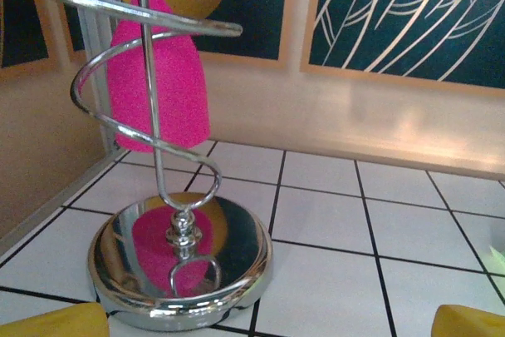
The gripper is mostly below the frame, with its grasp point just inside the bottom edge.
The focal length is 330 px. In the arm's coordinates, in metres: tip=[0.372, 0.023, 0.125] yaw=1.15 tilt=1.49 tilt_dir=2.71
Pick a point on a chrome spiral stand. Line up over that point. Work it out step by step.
Chrome spiral stand: pixel (178, 258)
Spot straight below the gripper: below the picture
Error right in the picture ≈ -0.059 m
Error up in the picture ≈ 0.128 m
Picture right, in the arm's axes = (cos(yaw), sin(yaw)) = (cos(1.15), sin(1.15)) = (0.408, 0.913)
Picture up, in the arm's axes = (-sin(yaw), cos(yaw)) = (-0.913, 0.408)
Move = error right * picture right + error up * picture up = -0.059 * (0.408, 0.913) + 0.128 * (-0.913, 0.408) = (-0.141, -0.002) m
Target = tip + move = (0.372, 0.023) + (-0.141, -0.002) = (0.231, 0.021) m
Distance to move = sqrt((-0.141)^2 + (-0.002)^2) = 0.141 m
Lined up before the move (within 0.02 m)? 0.141 >= 0.02, so no
